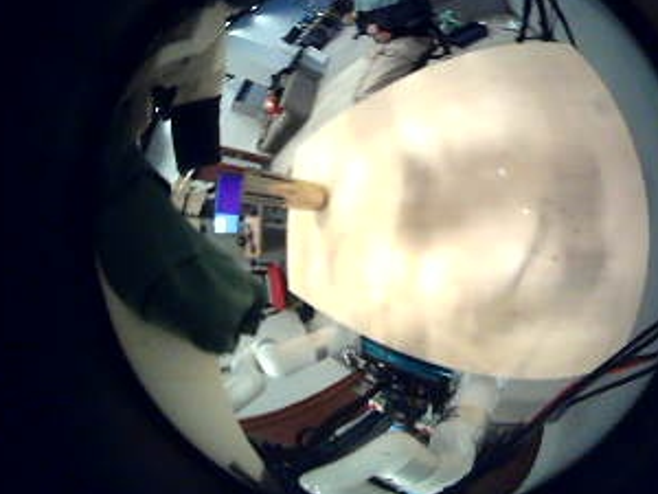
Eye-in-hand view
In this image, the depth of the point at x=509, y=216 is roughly 15.4 cm.
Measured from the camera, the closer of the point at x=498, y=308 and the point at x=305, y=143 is the point at x=498, y=308.
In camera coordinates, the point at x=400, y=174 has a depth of 33.5 cm.
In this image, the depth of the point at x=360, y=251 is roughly 45.5 cm.
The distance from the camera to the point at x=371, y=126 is 40.4 cm.
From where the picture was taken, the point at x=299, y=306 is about 234.1 cm away.
